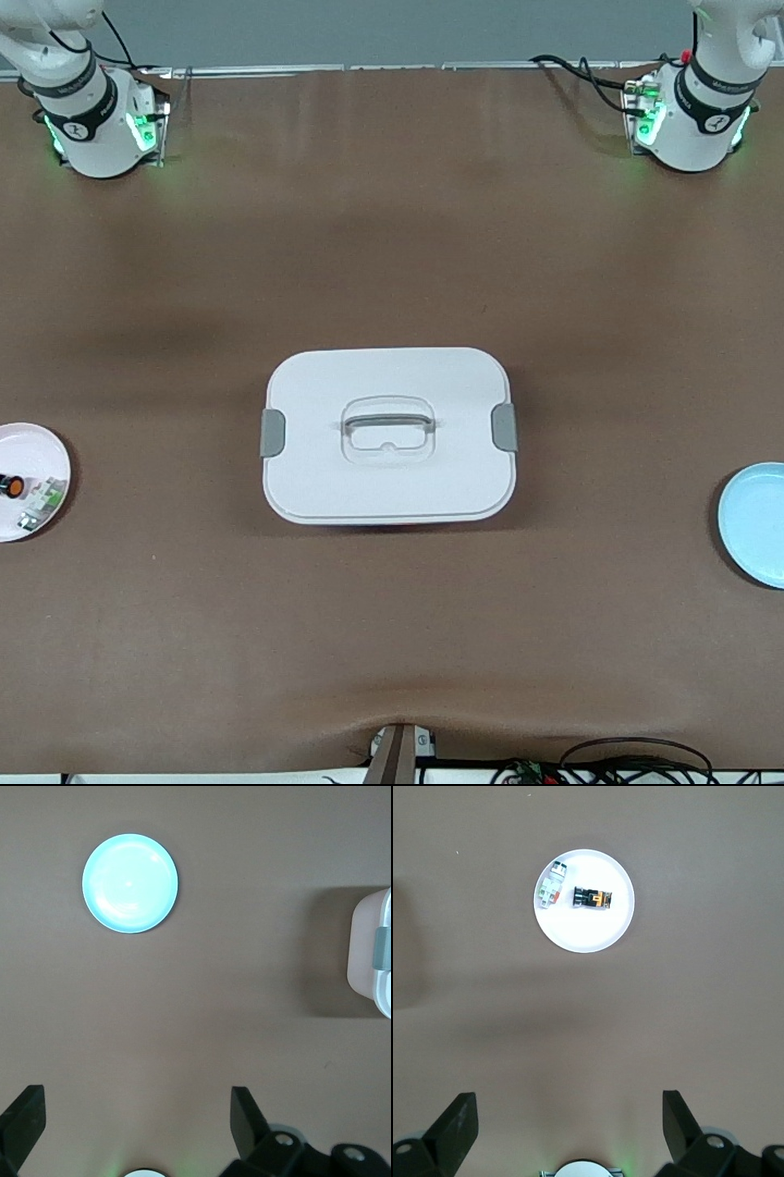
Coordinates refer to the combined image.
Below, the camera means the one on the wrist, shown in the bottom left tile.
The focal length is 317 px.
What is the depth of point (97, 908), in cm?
62.2
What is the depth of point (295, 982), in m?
0.636
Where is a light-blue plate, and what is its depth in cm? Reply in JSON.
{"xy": [131, 884], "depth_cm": 61.6}
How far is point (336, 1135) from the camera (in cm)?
68.5
